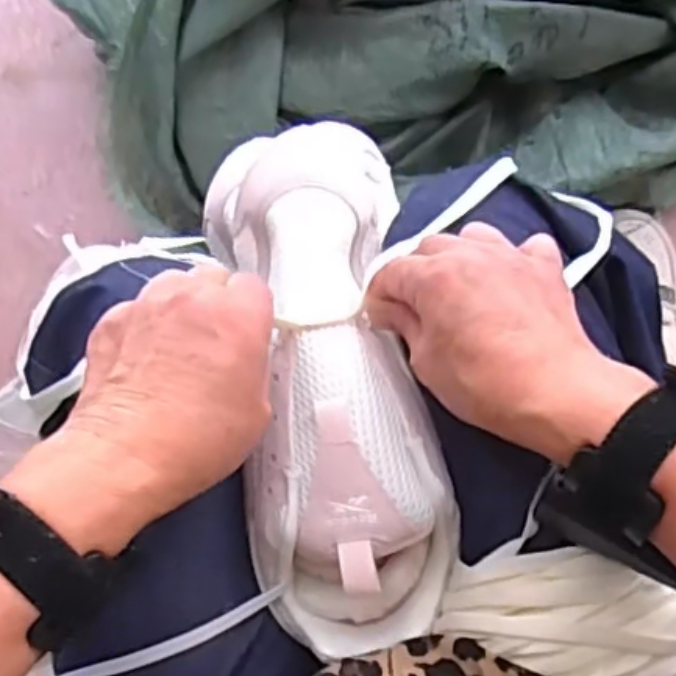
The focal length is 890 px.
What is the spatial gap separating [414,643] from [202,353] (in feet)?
0.58

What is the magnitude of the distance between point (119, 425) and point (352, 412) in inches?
4.53

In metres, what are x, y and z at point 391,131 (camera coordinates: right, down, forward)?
(0.045, -0.172, 0.771)

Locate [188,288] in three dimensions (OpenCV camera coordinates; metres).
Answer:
(-0.060, -0.019, 0.358)

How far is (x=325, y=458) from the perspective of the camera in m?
0.39

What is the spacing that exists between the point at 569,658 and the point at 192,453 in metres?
0.19

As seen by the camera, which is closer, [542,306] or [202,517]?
[542,306]

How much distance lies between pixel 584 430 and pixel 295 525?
14.4 cm

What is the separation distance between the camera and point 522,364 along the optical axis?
337mm

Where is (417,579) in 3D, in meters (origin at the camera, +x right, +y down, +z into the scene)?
(0.040, 0.121, 0.433)

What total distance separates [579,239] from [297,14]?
1.293 feet

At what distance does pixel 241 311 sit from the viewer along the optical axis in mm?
345

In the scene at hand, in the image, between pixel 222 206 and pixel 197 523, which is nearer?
pixel 197 523

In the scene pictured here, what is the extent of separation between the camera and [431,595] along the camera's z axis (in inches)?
16.83

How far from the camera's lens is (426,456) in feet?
1.30

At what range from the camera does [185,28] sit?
2.347 feet

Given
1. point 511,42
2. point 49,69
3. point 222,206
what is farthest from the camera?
point 49,69

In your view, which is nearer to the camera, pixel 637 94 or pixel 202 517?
pixel 202 517

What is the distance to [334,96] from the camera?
73.9cm

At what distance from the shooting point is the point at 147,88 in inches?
29.87

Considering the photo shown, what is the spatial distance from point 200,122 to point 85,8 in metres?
0.14

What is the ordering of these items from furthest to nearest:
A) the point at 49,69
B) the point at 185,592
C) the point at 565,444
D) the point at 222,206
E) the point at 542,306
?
the point at 49,69 → the point at 222,206 → the point at 185,592 → the point at 542,306 → the point at 565,444

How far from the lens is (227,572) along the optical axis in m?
0.41
